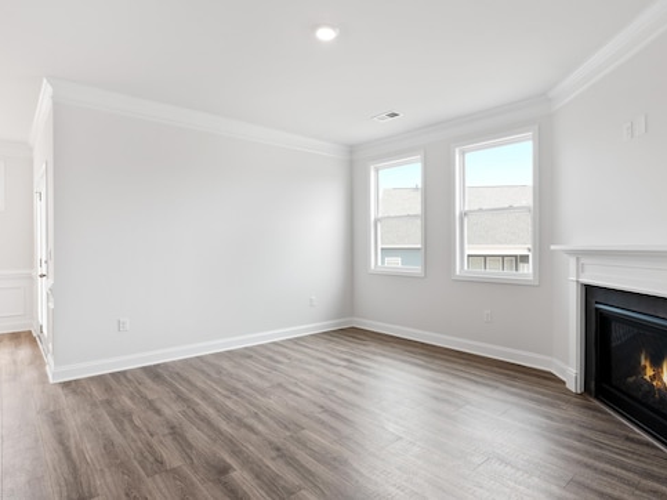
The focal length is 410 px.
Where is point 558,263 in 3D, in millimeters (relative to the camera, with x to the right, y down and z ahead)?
(2178, 127, 3830)

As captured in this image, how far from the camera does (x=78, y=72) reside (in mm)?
3623

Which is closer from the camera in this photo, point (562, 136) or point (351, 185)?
point (562, 136)

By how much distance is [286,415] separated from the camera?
10.0 ft

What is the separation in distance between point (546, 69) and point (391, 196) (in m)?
2.75

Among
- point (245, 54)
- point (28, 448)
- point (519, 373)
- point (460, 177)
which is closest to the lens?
point (28, 448)

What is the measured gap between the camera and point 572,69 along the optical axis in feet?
11.0

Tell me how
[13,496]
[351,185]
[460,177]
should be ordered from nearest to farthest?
[13,496] < [460,177] < [351,185]

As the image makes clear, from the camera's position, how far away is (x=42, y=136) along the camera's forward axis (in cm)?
478

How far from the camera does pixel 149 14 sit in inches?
106

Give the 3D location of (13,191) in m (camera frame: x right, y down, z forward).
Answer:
(-4.66, -0.86, 6.17)

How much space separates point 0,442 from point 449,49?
413cm

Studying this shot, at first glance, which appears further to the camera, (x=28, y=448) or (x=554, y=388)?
(x=554, y=388)

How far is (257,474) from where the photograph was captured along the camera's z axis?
2.27 meters

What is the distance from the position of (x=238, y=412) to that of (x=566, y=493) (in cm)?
221

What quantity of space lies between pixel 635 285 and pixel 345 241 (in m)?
4.06

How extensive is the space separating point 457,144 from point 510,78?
1275 millimetres

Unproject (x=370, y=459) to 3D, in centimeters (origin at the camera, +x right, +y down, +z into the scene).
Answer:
(22, 123, 239)

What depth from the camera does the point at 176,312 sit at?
4.60 m

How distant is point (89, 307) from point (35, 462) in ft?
6.08

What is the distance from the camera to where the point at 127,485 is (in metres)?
2.19

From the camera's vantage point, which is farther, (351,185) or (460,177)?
(351,185)

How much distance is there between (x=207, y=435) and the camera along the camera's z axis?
2.75m
